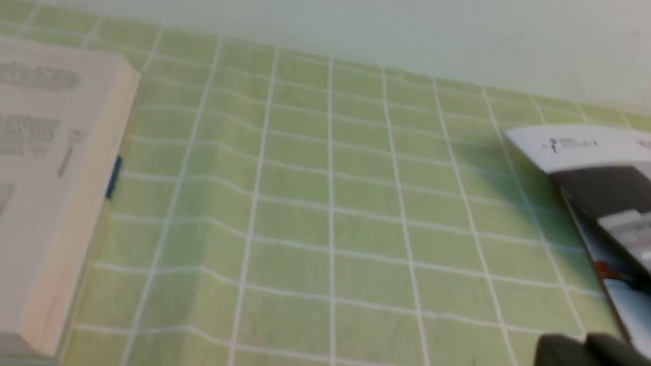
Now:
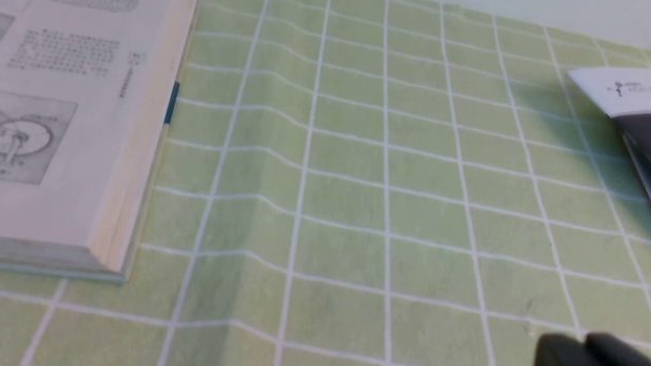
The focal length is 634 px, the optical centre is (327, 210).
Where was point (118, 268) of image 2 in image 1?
[53, 353]
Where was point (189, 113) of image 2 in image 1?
[131, 187]
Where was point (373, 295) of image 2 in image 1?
[319, 362]
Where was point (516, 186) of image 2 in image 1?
[459, 243]
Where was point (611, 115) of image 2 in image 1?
[547, 172]
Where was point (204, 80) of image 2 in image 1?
[148, 152]
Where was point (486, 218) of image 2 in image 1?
[431, 277]
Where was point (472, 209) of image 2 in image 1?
[416, 268]
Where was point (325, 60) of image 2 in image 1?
[270, 127]
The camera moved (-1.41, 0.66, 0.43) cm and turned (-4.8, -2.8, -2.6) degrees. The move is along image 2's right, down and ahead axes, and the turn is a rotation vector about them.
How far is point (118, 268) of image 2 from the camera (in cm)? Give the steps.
In image 1: (53, 353)
Lens distortion: small
With the camera's turn undone = (53, 353) rotated by (4.8, 2.8, 2.6) degrees = (88, 284)
Disparity in x = 88 - 118 = -30 px
Pixels from centre = 88 - 327 = -239 px
Depth = (focal length * move right - pixels from centre * move ahead) / disparity = (634 * (-1.41) - (-239) * 0.43) / (-30) = (-893.94 - (-102.77)) / (-30) = -791.17 / (-30) = 26.4 cm
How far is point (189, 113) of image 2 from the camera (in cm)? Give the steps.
In image 1: (131, 187)
Lens distortion: small
With the camera's turn undone = (131, 187) rotated by (4.8, 2.8, 2.6) degrees = (166, 126)
Disparity in x = 166 - 189 = -23 px
Pixels from centre = 166 - 327 = -161 px
Depth = (focal length * move right - pixels from centre * move ahead) / disparity = (634 * (-1.41) - (-161) * 0.43) / (-23) = (-893.94 - (-69.23)) / (-23) = -824.71 / (-23) = 35.9 cm
